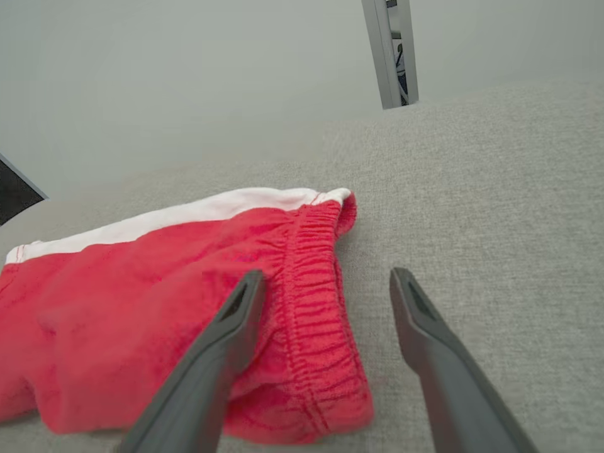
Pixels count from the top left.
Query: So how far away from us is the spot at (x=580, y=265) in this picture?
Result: Around 11.8 cm.
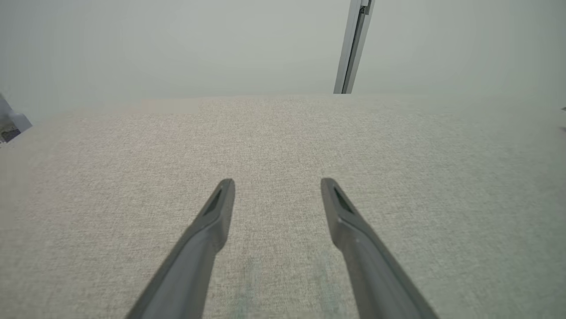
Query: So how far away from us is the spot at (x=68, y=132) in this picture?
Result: Around 27.4 cm.
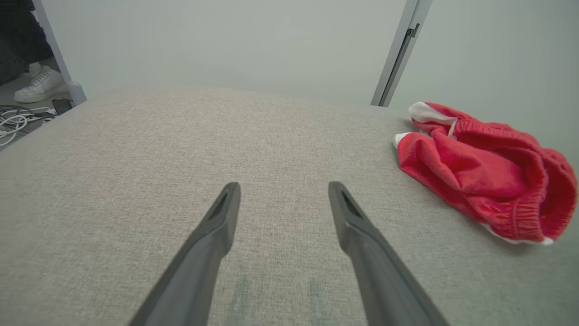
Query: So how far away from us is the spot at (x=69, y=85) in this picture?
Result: Around 68.1 cm.
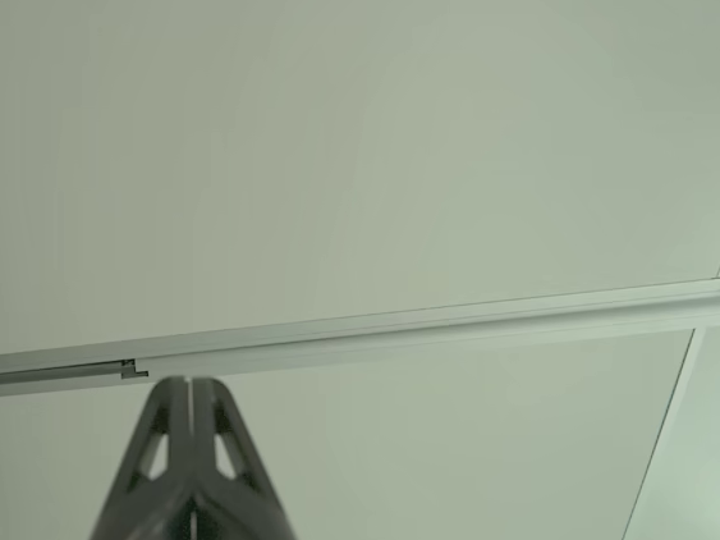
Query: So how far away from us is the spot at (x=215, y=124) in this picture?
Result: Around 65.1 cm.
